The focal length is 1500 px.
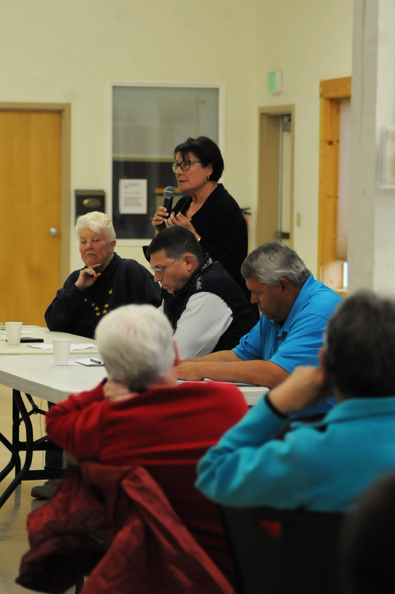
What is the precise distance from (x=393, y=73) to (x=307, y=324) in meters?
1.10

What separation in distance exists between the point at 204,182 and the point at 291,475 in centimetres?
518

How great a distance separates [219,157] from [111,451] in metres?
4.74

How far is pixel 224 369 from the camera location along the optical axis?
15.8 feet

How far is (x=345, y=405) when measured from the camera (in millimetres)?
2297

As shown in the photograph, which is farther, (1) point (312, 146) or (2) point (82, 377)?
(1) point (312, 146)

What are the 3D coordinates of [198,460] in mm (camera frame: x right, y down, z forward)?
(2, 309, 2816)

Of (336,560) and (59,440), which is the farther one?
(59,440)

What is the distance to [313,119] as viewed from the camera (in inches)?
475

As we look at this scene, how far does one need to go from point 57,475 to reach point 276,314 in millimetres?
2002

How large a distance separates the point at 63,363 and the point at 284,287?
0.97 meters

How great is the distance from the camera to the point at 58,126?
1341 cm

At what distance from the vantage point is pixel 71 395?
3.21 metres

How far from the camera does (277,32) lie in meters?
12.9

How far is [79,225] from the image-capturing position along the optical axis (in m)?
7.60

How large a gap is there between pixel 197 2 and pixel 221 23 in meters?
0.28

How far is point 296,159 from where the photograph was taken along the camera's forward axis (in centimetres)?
1248

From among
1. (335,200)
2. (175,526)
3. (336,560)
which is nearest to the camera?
(336,560)

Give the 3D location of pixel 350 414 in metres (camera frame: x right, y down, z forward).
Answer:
(0.23, 0.18, 2.28)

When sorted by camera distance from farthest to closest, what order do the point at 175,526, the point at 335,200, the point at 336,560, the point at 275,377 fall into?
the point at 335,200 → the point at 275,377 → the point at 175,526 → the point at 336,560

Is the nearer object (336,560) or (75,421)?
(336,560)

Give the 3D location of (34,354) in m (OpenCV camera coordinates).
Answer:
(-0.68, 0.24, 6.21)

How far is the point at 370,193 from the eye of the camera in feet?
18.0
